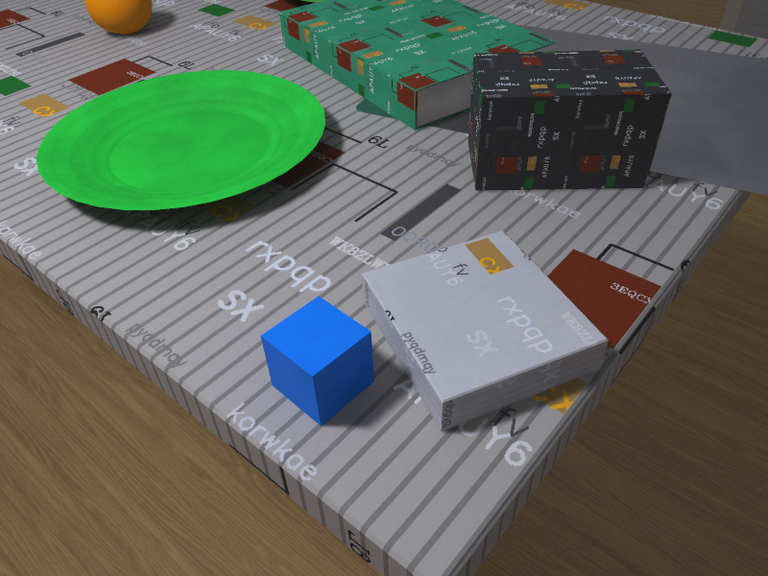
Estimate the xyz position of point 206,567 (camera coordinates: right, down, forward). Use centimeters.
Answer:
(-26.2, 41.4, 93.8)

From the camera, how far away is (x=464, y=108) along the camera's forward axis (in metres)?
0.53

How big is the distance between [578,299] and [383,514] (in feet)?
0.56

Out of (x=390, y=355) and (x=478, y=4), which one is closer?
(x=390, y=355)

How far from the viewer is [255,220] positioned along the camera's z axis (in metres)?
0.42

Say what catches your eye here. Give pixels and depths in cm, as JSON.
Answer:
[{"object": "book", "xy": [403, 51], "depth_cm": 54.2}, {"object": "plate", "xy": [180, 140], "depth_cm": 50.1}]

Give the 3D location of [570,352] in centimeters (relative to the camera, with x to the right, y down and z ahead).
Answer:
(8.8, 3.1, 30.0)

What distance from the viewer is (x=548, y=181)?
43.5cm

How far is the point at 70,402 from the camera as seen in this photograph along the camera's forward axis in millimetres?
1174

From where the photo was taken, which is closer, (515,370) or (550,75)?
(515,370)

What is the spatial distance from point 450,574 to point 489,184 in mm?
268

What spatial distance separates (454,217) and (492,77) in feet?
0.31

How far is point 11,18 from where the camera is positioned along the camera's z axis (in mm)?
734

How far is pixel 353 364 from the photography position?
0.30 m

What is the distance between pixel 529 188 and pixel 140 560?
839mm

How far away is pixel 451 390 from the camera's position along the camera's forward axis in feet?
0.94

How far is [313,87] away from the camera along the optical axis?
573 millimetres
